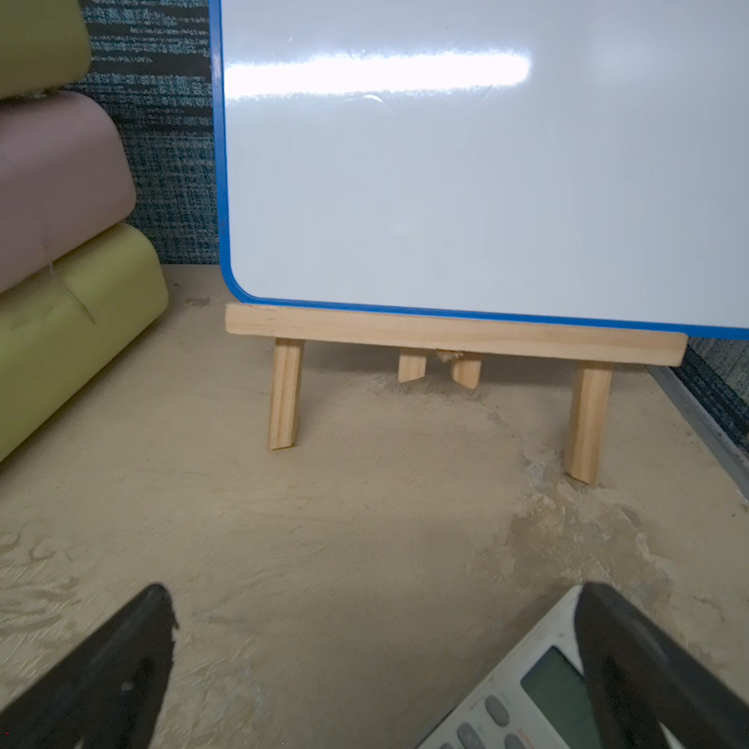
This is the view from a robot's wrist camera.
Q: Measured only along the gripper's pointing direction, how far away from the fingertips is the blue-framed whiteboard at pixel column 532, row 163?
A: 15.6cm
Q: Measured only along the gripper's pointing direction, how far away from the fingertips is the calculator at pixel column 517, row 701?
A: 2.9cm
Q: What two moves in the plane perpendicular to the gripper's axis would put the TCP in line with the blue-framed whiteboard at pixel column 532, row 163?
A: 7.1cm to the right; 8.1cm up
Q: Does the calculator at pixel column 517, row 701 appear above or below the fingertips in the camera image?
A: below
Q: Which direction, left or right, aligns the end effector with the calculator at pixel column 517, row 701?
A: right
